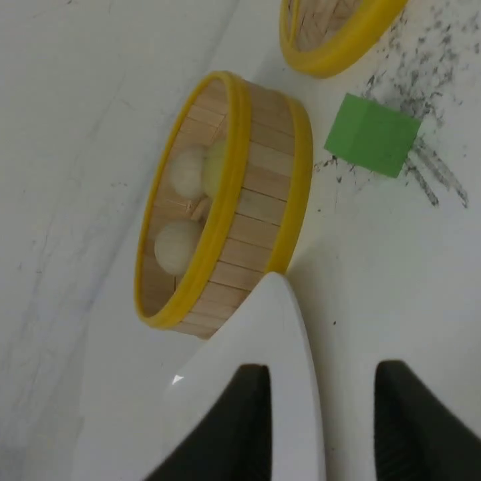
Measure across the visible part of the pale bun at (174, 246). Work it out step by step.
True span ≈ 5.1 cm
Edge pixels: (165, 271), (185, 218)
Span in the image = √((185 - 165)² + (271 - 218)²) = 57 px
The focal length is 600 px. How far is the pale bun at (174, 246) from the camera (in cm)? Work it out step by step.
Depth = focal length · true span / span in the image = 600 · 5.1 / 57 = 53.7 cm
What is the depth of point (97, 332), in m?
1.030
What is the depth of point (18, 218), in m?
0.969
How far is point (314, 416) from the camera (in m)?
0.331
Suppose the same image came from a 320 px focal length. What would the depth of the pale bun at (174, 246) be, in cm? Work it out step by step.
Depth = focal length · true span / span in the image = 320 · 5.1 / 57 = 28.6 cm
